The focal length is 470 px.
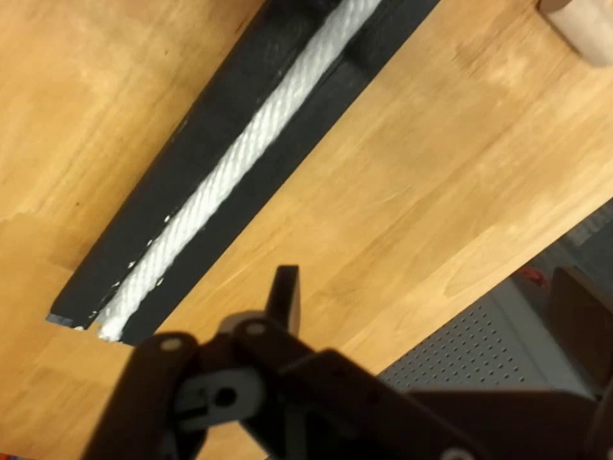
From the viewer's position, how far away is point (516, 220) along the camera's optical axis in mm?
406

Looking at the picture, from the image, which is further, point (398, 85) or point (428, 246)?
point (428, 246)

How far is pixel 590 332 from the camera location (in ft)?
0.427

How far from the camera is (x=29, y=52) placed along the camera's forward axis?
0.929 ft

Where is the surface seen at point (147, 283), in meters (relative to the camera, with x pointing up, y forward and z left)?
(-0.035, 0.313, 0.103)

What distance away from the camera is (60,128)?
31.1 cm

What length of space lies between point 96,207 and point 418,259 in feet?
0.871

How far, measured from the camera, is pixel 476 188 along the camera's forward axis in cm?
37.9

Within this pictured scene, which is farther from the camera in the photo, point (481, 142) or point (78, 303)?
point (481, 142)

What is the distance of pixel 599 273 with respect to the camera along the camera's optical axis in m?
1.632

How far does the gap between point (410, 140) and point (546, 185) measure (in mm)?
138

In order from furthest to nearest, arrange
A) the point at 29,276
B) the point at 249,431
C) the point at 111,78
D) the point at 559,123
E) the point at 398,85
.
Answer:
1. the point at 29,276
2. the point at 559,123
3. the point at 398,85
4. the point at 111,78
5. the point at 249,431

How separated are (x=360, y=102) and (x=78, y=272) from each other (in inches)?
8.56

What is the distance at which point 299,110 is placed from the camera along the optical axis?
262mm

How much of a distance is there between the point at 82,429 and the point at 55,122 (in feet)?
1.118

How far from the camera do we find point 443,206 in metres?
0.386

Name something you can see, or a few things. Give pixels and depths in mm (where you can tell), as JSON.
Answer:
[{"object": "rope", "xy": [230, 168]}, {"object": "bar", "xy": [211, 128], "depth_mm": 263}]

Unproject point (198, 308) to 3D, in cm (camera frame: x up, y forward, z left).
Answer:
(-6.9, 42.1, 9.5)
